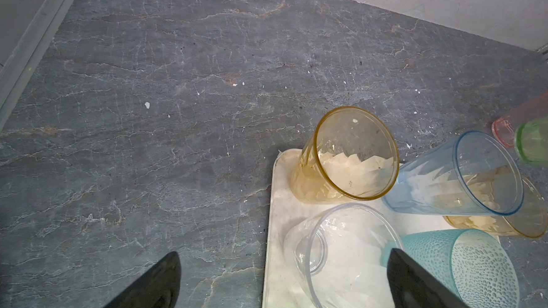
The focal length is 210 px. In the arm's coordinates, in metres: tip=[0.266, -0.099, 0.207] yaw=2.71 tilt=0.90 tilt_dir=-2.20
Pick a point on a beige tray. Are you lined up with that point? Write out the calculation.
Beige tray: pixel (286, 302)
Where the gripper would land if lowered straight down: (250, 251)
Error right in the image ~ 0.047 m
Error up in the image ~ -0.054 m
Image right, in the arm's axes = (cos(yaw), sin(yaw)) = (cos(2.71), sin(2.71)) = (-0.908, 0.418)
Image up, in the arm's axes = (-sin(yaw), cos(yaw)) = (-0.418, -0.908)
Move = error right * image right + error up * image up = 0.047 * (-0.908, 0.418) + (-0.054) * (-0.418, -0.908) = (-0.020, 0.069) m
New position = tip + move = (0.266, -0.099) + (-0.020, 0.069) = (0.246, -0.030) m
Length of the move = sqrt((-0.020)**2 + 0.069**2) = 0.072 m
Lined up (within 0.02 m)? 0.072 >= 0.02, so no
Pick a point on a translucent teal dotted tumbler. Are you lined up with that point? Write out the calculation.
Translucent teal dotted tumbler: pixel (462, 257)
Where the gripper would land if lowered straight down: (250, 251)
Error right in the image ~ 0.196 m
Error up in the image ~ -0.004 m
Image right, in the arm's axes = (cos(yaw), sin(yaw)) = (cos(2.71), sin(2.71)) = (-0.908, 0.418)
Image up, in the arm's axes = (-sin(yaw), cos(yaw)) = (-0.418, -0.908)
Move = error right * image right + error up * image up = 0.196 * (-0.908, 0.418) + (-0.004) * (-0.418, -0.908) = (-0.176, 0.086) m
New position = tip + move = (0.266, -0.099) + (-0.176, 0.086) = (0.090, -0.013) m
Length of the move = sqrt((-0.176)**2 + 0.086**2) = 0.196 m
Lined up (within 0.02 m)? 0.196 >= 0.02, so no
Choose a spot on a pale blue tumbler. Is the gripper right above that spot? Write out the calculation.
Pale blue tumbler: pixel (462, 179)
Where the gripper would land if lowered straight down: (250, 251)
Error right in the image ~ 0.189 m
Error up in the image ~ 0.061 m
Image right, in the arm's axes = (cos(yaw), sin(yaw)) = (cos(2.71), sin(2.71)) = (-0.908, 0.418)
Image up, in the arm's axes = (-sin(yaw), cos(yaw)) = (-0.418, -0.908)
Move = error right * image right + error up * image up = 0.189 * (-0.908, 0.418) + 0.061 * (-0.418, -0.908) = (-0.197, 0.024) m
New position = tip + move = (0.266, -0.099) + (-0.197, 0.024) = (0.069, -0.075) m
Length of the move = sqrt((-0.197)**2 + 0.024**2) = 0.198 m
Lined up (within 0.02 m)? 0.198 >= 0.02, so no
